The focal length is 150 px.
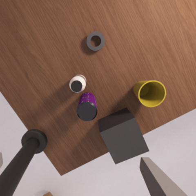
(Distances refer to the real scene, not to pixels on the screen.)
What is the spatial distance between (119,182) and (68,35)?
5.422 feet

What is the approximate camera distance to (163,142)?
5.115 ft

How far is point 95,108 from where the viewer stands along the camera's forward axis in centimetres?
37.9

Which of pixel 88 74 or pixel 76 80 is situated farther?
pixel 88 74

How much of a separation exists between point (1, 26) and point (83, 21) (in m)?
0.255

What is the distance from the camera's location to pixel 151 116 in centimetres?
53.4

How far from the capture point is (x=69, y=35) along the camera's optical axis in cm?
46.0

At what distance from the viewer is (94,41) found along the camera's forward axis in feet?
1.537

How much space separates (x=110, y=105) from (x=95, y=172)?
1325 millimetres

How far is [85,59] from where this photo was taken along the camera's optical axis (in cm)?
47.9

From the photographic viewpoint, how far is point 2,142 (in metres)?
1.468

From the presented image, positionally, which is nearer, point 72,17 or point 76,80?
point 76,80

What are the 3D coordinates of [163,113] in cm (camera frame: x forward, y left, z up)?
(53.4, -22.0, -5.2)

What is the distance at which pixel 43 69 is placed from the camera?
478 mm

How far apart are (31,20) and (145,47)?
36.2 centimetres

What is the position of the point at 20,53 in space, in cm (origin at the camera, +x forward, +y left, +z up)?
(46.2, 25.0, 14.2)
